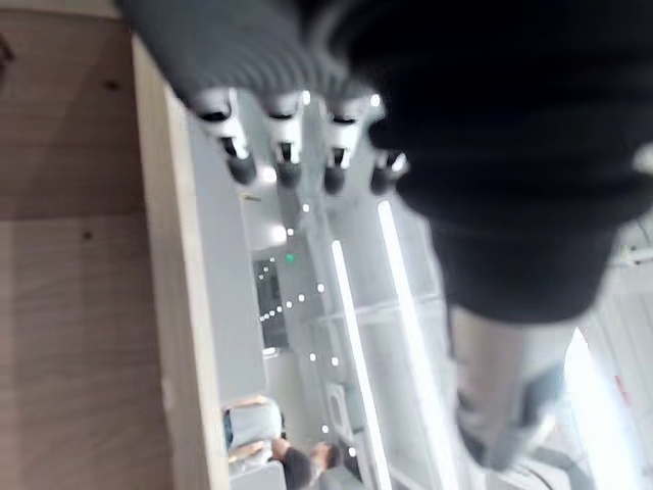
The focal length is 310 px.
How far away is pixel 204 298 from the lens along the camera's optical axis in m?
0.154

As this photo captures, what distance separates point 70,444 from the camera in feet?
1.081

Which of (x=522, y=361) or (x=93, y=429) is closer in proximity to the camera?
(x=522, y=361)

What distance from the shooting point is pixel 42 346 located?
348mm

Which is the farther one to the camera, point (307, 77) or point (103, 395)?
point (103, 395)

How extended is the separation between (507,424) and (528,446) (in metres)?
0.017

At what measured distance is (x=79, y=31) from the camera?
0.197 meters

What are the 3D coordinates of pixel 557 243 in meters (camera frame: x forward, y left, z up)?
(0.058, -0.042, 0.001)

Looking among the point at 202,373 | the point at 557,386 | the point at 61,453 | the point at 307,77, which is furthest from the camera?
the point at 61,453

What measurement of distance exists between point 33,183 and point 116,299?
152 mm

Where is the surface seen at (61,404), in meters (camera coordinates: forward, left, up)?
(0.338, 0.301, -0.170)

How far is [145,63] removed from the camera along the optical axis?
17.1 cm

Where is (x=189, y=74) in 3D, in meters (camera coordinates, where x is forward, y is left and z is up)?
(0.074, 0.034, 0.042)

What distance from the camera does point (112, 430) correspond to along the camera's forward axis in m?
0.346

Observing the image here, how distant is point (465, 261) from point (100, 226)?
1.554ft

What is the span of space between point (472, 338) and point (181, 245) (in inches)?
5.37

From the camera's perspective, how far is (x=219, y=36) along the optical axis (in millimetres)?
60

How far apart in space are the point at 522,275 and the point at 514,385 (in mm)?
42

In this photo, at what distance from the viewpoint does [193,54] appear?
2.61 inches

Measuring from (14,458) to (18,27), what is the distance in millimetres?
399

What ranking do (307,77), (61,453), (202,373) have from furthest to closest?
(61,453)
(202,373)
(307,77)

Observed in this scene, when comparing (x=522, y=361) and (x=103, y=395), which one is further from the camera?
(x=103, y=395)

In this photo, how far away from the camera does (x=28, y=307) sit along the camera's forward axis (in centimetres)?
35.6
